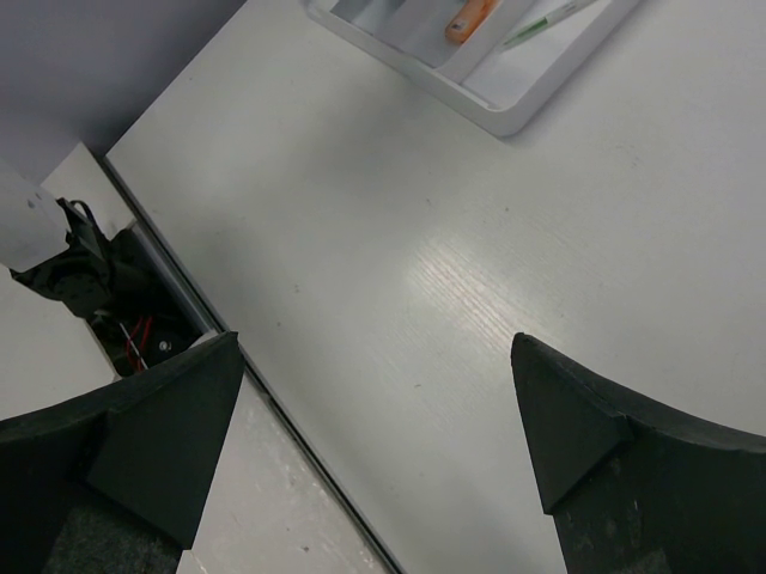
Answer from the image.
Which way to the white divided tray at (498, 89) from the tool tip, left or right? I'd say right.
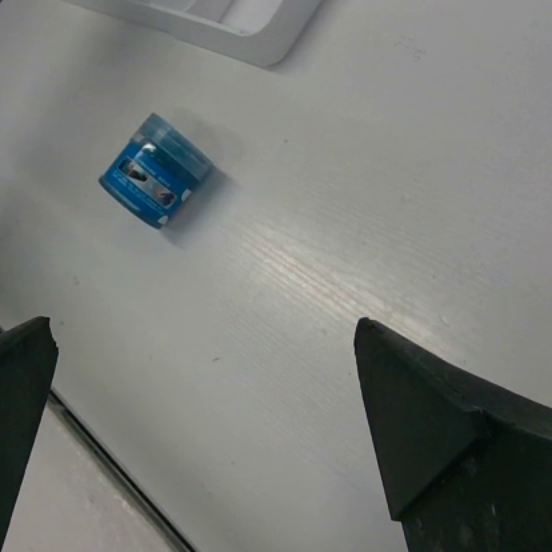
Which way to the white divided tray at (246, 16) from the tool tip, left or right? I'd say right.
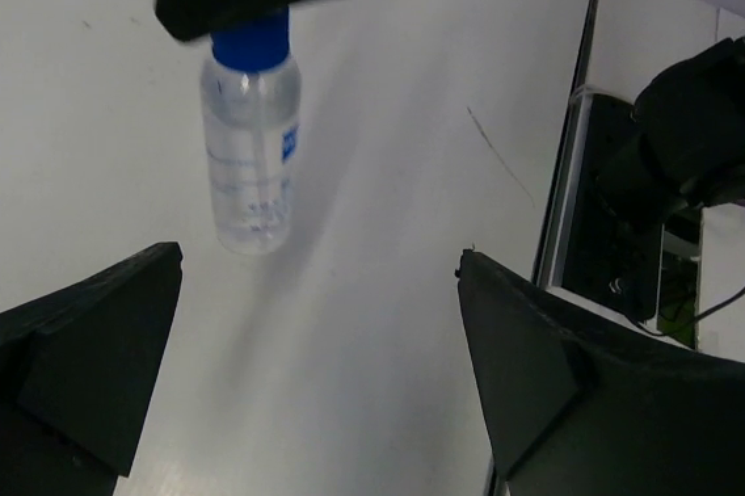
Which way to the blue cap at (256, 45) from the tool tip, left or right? I'd say left.
